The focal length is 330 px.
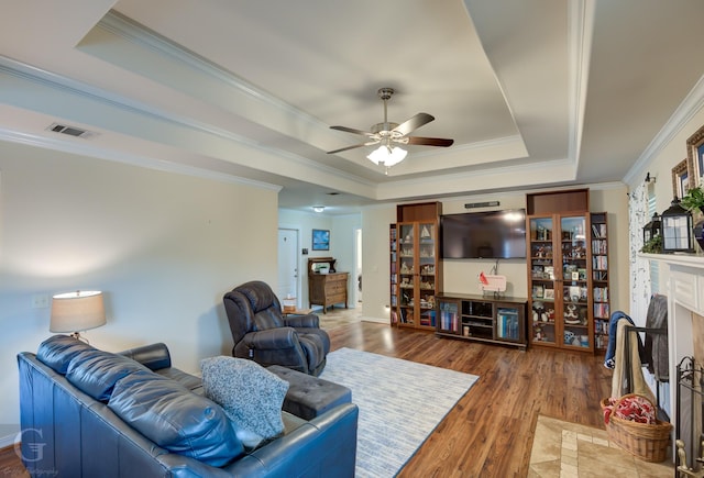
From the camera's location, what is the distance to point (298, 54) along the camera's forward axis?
7.99 ft

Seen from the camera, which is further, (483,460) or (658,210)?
(658,210)

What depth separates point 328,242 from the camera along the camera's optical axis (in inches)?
344

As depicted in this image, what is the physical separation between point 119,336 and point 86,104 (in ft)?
6.86

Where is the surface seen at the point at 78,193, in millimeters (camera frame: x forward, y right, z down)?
(2963, -2451, -404)

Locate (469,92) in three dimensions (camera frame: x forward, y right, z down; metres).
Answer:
(3.05, 1.08, -1.35)

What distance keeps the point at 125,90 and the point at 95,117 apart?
0.41 m

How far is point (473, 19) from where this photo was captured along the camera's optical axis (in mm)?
1628

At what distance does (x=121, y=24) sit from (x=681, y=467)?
3948 mm

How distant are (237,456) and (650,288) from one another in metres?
3.99

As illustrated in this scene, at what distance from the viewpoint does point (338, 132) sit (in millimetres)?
3949

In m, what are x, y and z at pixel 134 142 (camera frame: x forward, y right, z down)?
(2.87, -1.88, -0.84)

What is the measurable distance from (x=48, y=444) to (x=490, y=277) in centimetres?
520

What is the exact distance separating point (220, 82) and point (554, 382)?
14.6 ft

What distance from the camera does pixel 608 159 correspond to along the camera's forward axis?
11.7 feet

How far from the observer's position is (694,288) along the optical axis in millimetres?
1793

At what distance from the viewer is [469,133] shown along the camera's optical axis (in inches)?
161

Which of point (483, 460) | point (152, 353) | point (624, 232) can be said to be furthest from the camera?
point (624, 232)

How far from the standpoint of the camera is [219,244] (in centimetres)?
415

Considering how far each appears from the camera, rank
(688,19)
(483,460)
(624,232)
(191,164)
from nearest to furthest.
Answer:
(688,19) < (483,460) < (191,164) < (624,232)

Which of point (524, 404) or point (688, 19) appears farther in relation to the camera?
point (524, 404)

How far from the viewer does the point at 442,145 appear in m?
2.94
